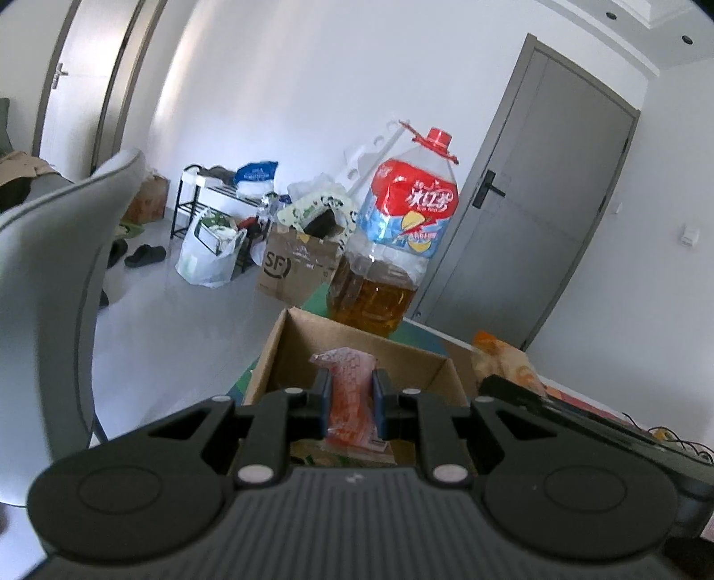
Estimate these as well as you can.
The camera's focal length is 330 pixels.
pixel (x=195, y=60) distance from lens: 1.68 metres
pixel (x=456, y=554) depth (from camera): 0.04 metres
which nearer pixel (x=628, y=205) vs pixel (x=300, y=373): Pixel (x=300, y=373)
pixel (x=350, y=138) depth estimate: 1.74 metres
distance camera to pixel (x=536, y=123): 1.48 metres
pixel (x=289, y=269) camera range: 1.78 metres
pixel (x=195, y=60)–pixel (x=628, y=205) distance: 2.89 metres
